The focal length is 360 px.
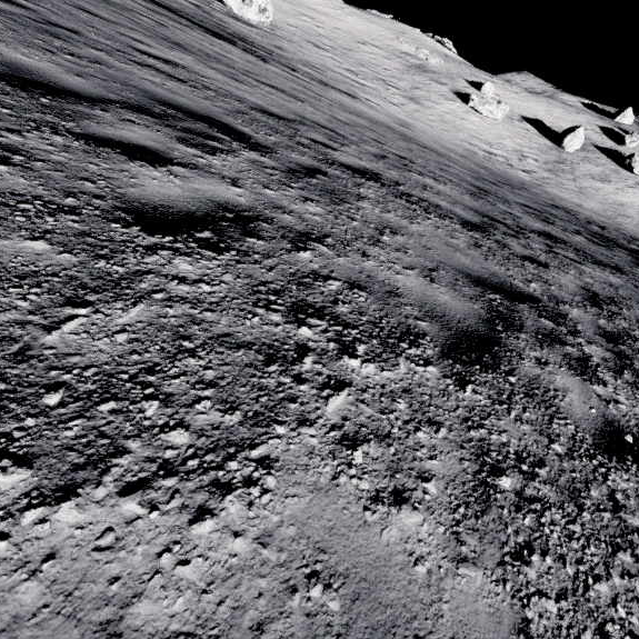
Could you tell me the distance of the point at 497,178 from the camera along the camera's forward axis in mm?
16919

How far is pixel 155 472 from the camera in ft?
3.60

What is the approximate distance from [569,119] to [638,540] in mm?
52176

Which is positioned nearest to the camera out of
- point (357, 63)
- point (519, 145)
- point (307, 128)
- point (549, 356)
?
point (549, 356)

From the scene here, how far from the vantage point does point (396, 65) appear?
31778mm

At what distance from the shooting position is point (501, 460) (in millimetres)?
1748

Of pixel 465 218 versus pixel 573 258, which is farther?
pixel 573 258

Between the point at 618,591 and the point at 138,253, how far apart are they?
2.61 metres

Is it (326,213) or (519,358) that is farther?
(326,213)

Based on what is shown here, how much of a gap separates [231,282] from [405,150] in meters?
10.3

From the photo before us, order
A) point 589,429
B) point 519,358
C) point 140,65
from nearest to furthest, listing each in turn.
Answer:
point 589,429 < point 519,358 < point 140,65

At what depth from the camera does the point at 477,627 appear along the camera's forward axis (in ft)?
3.68

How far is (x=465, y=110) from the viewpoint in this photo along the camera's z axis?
30703 millimetres

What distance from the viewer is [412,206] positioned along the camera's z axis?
5.29 m

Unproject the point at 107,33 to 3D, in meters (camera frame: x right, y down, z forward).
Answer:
(-3.55, -4.80, 5.98)

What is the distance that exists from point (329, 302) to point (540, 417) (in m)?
1.50

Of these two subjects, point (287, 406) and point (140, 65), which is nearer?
point (287, 406)

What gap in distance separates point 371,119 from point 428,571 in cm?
1581

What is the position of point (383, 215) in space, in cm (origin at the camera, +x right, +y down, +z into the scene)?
(79, -127, 425)

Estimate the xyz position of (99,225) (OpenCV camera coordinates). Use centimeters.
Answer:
(-115, -50, 190)

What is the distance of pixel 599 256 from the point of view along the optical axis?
9486 mm

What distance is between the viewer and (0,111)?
2.40 meters

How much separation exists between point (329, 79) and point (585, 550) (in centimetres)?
2335
